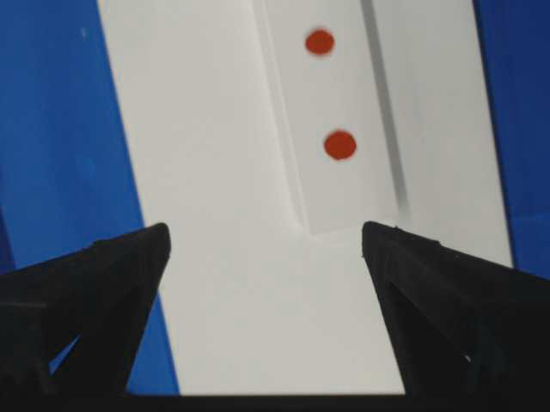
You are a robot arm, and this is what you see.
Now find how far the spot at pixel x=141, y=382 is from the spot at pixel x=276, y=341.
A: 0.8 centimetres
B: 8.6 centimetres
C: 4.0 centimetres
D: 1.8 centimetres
B
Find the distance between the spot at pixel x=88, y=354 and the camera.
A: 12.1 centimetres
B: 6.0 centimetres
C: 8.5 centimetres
A
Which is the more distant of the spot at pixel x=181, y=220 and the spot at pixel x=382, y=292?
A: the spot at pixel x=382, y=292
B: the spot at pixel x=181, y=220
B
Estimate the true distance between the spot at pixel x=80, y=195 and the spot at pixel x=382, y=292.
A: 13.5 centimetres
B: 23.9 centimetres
B
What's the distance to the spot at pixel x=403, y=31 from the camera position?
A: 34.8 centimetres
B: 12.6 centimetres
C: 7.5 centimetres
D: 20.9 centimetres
A
